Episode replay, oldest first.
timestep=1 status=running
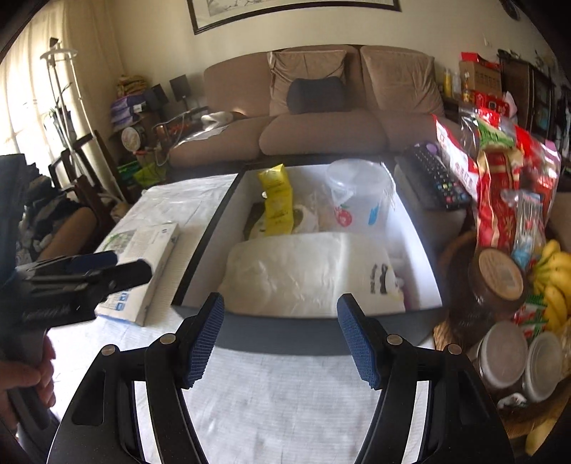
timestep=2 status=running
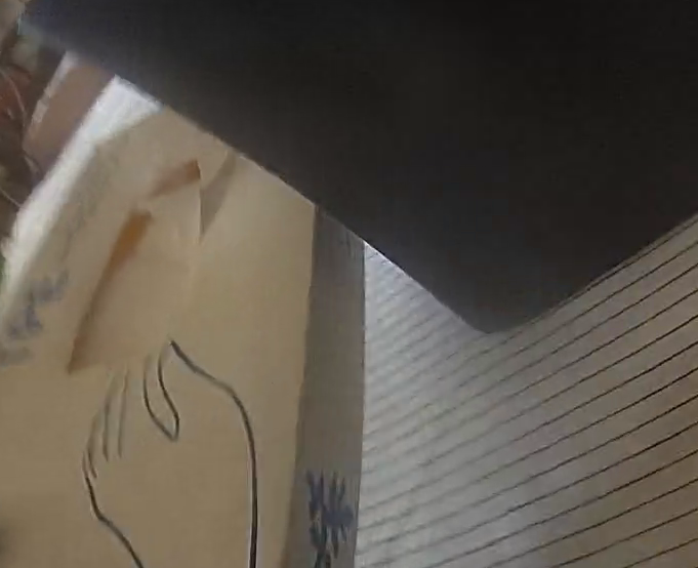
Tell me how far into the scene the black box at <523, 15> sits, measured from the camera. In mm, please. 100 mm
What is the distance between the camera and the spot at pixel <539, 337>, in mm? 143 mm
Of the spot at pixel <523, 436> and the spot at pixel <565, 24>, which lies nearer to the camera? the spot at pixel <565, 24>
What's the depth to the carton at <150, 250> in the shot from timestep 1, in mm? 424 mm
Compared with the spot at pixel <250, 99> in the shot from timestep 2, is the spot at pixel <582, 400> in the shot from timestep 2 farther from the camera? yep
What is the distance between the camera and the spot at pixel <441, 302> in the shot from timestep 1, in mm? 164 mm
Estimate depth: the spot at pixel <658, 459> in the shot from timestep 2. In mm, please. 109 mm
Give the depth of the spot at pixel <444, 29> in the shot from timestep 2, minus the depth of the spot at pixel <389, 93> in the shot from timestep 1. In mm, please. -974 mm
